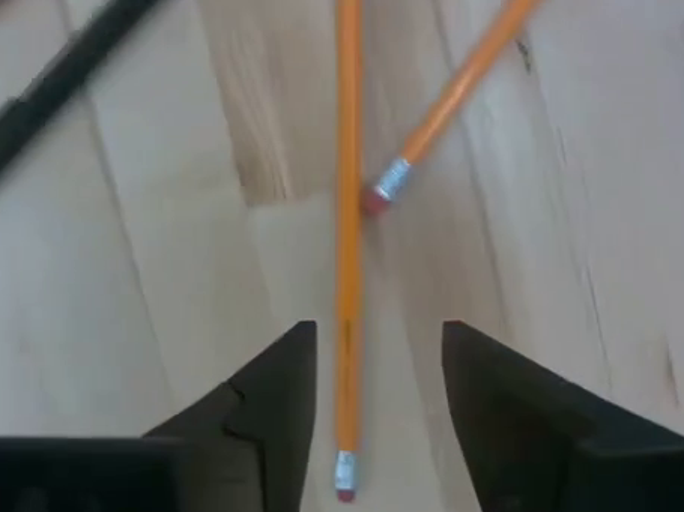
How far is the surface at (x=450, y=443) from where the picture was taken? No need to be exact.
Approx. 7 inches

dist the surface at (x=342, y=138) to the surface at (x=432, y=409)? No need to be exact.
Approx. 4 inches

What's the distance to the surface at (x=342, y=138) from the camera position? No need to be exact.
Approx. 6 inches

